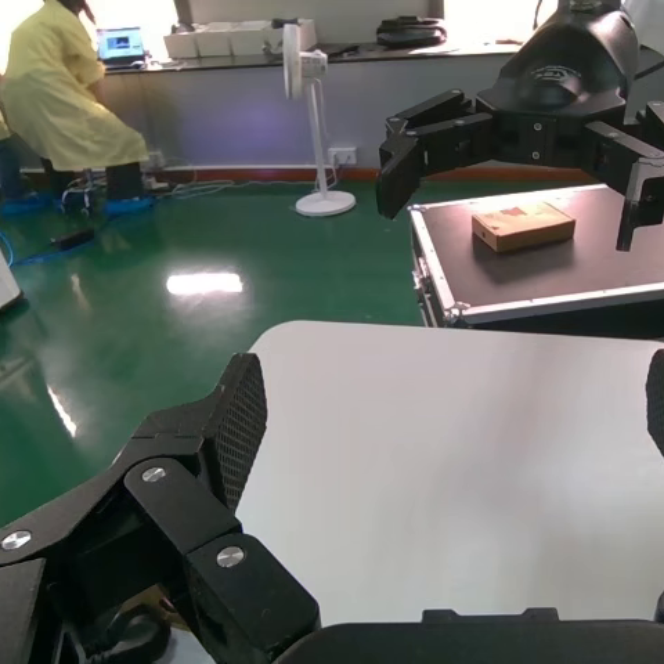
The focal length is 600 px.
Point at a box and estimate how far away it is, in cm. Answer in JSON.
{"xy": [530, 224], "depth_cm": 169.3}
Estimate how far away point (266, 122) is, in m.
3.825
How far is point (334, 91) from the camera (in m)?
3.606
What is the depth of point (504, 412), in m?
0.688
